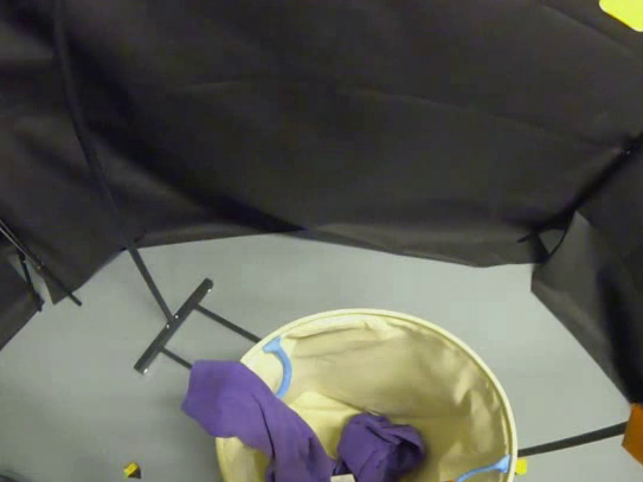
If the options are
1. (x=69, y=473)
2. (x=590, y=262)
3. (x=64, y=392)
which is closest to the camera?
(x=69, y=473)

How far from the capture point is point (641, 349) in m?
0.82

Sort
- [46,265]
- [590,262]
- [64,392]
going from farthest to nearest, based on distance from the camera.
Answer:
[590,262], [46,265], [64,392]

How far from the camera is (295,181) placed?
2.632ft

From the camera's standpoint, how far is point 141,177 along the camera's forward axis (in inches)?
29.19

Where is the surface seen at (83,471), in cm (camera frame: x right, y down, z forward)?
(-54.5, 52.2, 55.4)

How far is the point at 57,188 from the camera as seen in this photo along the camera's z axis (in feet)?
2.31

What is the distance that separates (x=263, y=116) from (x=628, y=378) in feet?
4.52

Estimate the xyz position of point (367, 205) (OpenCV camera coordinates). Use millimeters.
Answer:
(104, -95, 868)

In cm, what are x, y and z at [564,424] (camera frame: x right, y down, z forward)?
(74.1, 59.7, 84.3)

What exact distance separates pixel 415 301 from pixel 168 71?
2.893ft

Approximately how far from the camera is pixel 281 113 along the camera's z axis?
0.67m

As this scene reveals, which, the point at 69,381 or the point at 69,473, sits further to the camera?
the point at 69,381

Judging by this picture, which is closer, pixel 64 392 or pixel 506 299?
pixel 64 392

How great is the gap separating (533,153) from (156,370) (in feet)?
3.33

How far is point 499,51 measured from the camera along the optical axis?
55.6 cm

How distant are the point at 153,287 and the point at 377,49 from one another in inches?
27.86

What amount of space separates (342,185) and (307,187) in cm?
7.6

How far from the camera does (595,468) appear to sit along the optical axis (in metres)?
0.73

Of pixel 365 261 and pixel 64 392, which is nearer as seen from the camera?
pixel 64 392

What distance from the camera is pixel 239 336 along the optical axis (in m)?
0.85

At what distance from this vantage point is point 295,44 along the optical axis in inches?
21.99

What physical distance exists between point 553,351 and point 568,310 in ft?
0.52
